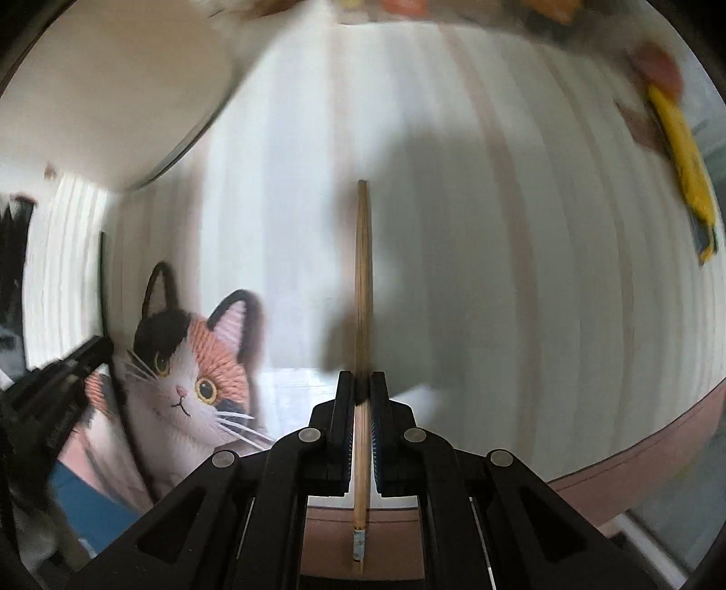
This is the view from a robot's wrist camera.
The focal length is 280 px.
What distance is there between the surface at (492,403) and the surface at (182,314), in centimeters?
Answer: Just about 16.2 cm.
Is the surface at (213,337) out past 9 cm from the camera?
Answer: yes
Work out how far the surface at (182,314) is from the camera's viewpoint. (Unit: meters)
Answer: About 0.127 m from the camera.
